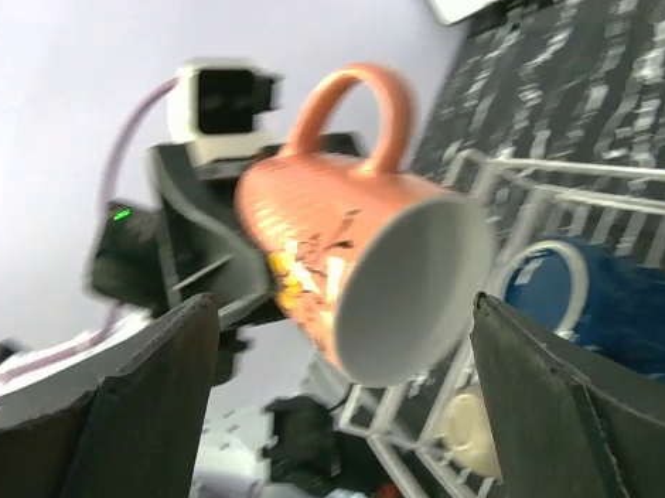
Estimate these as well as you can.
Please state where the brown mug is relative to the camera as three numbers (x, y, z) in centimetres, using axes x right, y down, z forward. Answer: (1.0, 0.7, 18.6)
